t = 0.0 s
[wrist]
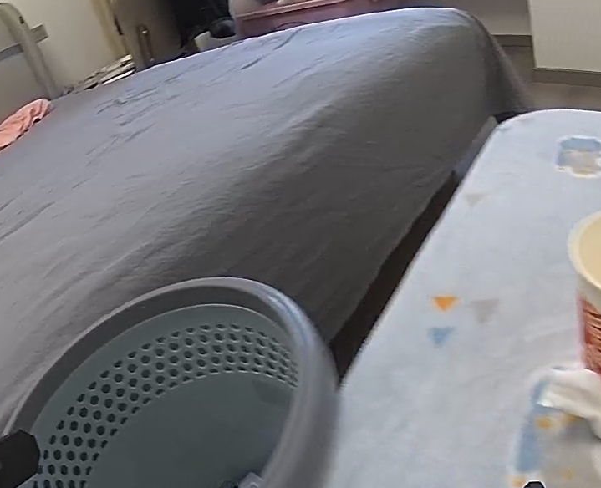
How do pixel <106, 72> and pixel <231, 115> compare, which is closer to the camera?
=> pixel <231, 115>
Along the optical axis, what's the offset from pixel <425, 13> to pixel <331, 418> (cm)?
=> -74.9
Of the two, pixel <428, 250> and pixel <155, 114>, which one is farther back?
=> pixel <155, 114>
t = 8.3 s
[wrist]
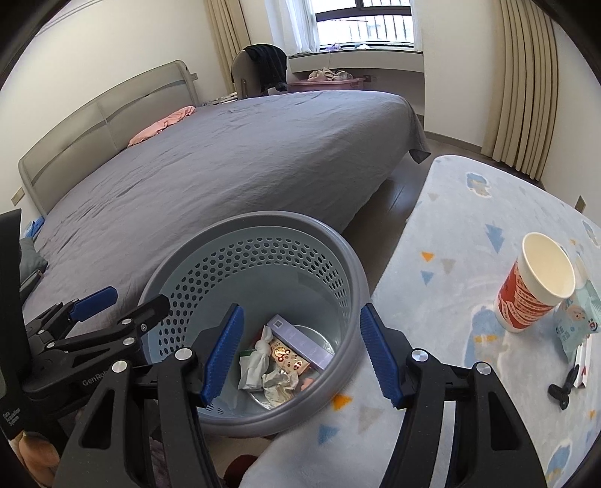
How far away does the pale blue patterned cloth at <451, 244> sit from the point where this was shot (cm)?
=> 23.6
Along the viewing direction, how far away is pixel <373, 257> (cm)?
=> 87.6
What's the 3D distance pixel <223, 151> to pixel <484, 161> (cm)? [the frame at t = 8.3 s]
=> 171.1
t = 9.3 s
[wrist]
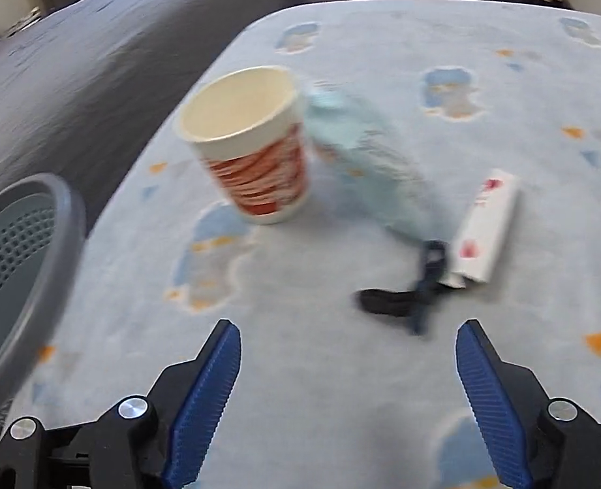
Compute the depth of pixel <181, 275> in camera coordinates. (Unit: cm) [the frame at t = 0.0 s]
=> 50.2
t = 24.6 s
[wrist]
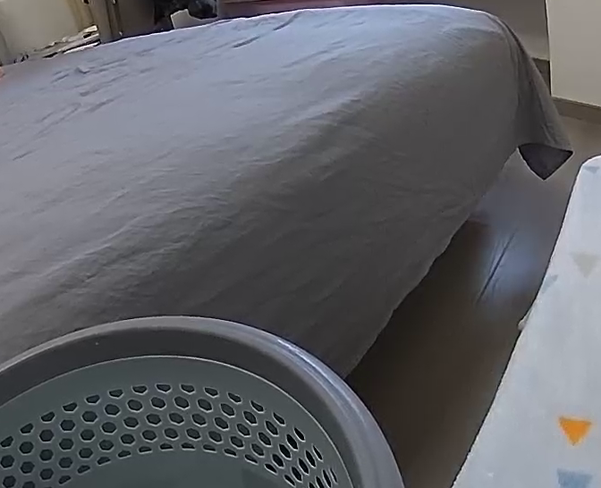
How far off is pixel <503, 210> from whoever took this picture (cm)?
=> 133.1
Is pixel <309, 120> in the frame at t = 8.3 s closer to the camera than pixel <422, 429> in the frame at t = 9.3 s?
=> no
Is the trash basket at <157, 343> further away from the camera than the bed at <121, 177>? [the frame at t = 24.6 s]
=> no
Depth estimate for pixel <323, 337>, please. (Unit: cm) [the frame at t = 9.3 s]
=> 20.3
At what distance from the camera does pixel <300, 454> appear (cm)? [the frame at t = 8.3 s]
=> 12.6
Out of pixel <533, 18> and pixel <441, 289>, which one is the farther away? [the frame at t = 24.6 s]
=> pixel <533, 18>
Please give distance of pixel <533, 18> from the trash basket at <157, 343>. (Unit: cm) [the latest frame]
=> 232.1
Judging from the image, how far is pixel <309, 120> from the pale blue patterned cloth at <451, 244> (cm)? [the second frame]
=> 49.9
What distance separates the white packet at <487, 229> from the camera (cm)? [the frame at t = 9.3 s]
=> 19.6
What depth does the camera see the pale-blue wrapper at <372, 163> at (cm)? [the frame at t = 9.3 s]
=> 18.3
